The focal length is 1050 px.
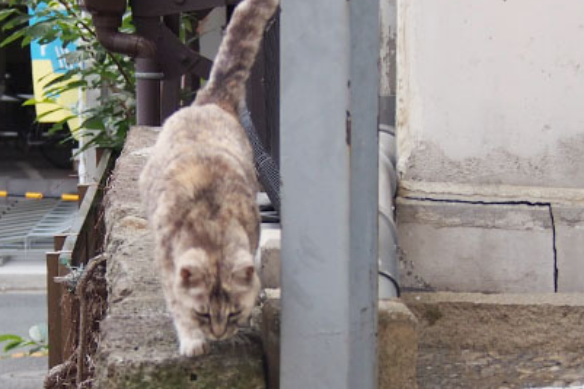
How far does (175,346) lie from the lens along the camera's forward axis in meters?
2.55

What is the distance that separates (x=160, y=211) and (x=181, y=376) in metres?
0.67

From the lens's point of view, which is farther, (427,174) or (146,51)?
(146,51)

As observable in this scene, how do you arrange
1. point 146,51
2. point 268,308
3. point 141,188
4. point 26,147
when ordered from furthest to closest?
point 26,147
point 146,51
point 141,188
point 268,308

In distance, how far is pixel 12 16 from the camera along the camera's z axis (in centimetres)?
817

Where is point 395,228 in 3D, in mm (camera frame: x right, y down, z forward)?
(376, 122, 3845)

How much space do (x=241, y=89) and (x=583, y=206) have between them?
4.36 ft

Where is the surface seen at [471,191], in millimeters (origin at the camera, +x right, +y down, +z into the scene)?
(682, -11, 4029)

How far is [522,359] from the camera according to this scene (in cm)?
372

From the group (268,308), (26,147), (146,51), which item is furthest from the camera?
(26,147)

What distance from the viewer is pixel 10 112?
68.9 ft

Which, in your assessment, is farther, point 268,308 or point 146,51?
point 146,51

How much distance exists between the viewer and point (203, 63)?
661cm

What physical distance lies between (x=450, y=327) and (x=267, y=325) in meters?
1.43

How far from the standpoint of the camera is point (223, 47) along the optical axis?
3.60 m

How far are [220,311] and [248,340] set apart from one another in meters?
0.11

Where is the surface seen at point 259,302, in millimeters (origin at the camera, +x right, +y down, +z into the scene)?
(-94, 315, 3073)

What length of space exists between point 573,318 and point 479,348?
351 mm

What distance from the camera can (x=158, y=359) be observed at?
7.96ft

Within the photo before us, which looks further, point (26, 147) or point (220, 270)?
point (26, 147)

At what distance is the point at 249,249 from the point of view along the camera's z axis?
2.91m

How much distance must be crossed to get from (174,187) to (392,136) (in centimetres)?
194

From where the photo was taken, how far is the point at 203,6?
5940 mm
